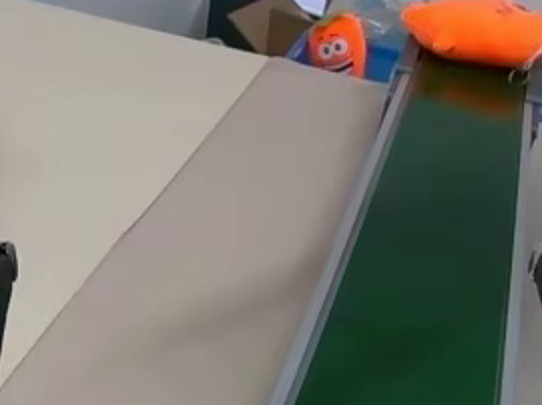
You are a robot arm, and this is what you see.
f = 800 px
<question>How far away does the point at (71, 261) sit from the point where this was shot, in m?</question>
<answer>0.451m.</answer>
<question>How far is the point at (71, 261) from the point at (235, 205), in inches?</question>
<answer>4.7in.</answer>
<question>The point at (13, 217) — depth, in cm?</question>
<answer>48.0cm.</answer>
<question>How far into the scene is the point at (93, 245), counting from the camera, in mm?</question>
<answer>466mm.</answer>
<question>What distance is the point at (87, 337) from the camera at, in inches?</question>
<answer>15.9in.</answer>
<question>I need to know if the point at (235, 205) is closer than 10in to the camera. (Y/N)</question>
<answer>N.</answer>
